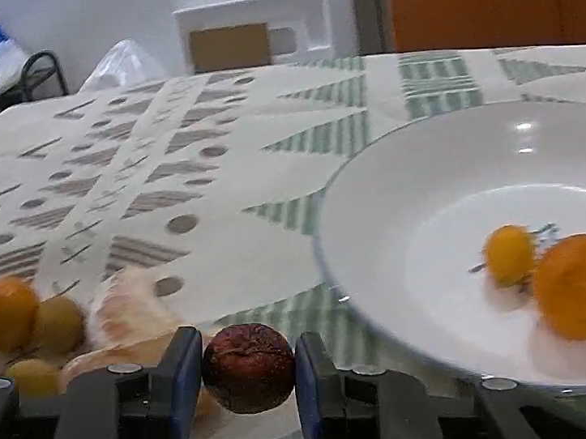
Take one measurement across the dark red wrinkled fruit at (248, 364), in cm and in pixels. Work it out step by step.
Real size: about 1.9 cm
Opposite edges: (248, 323), (248, 414)
Size in the image = 414 - 323 = 91 px
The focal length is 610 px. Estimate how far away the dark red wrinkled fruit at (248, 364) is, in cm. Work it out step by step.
Depth = focal length * real size / size in the image = 610 * 1.9 / 91 = 12.7 cm
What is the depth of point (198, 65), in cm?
180.0
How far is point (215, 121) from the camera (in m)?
0.471
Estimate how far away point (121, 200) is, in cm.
38.4
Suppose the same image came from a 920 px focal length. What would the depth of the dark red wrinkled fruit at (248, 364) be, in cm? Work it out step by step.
Depth = focal length * real size / size in the image = 920 * 1.9 / 91 = 19.2 cm
